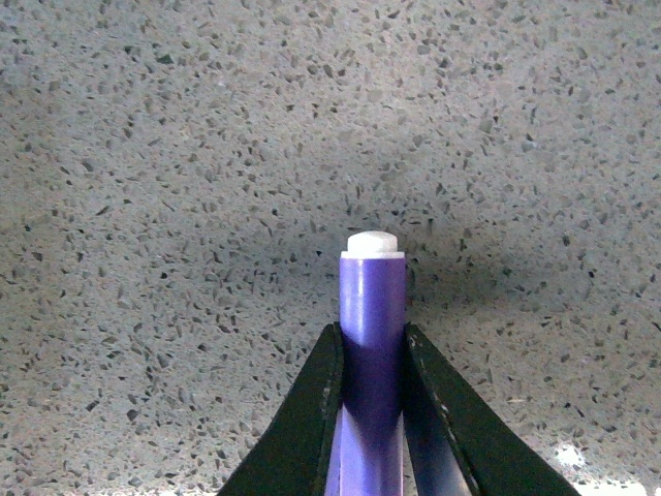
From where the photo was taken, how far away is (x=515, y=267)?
10.8 centimetres

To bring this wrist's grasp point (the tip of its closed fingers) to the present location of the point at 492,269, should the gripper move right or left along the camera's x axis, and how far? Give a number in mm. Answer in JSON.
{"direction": "right", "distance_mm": 34}

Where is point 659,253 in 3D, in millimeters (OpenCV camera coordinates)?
(86, 0, 107)

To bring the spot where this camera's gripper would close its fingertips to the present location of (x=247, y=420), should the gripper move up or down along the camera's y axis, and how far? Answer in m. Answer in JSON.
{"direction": "down", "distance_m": 0.024}

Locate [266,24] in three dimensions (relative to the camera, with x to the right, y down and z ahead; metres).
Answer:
(-0.017, -0.062, 0.111)

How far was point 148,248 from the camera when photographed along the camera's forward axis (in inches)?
4.44

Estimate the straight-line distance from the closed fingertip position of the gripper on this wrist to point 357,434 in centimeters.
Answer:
2.2

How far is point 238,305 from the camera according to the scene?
112 millimetres

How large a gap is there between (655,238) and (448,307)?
5.7 cm

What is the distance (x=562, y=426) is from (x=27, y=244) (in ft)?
0.509

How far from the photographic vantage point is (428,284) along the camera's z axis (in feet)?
0.357

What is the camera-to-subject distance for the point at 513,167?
0.108 m

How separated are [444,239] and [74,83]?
110 mm

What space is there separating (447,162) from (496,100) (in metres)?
0.021

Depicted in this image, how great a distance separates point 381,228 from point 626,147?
0.221 feet

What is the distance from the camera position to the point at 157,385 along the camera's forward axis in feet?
0.371

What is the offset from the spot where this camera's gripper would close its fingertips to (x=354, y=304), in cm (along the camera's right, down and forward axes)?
(-0.3, -1.0, -0.9)

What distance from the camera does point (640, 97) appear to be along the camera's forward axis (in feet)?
0.348

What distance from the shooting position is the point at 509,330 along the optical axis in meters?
0.109

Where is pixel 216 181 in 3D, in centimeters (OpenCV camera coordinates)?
(-3.1, -2.0, 11.1)

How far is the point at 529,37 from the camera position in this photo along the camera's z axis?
10.7 centimetres
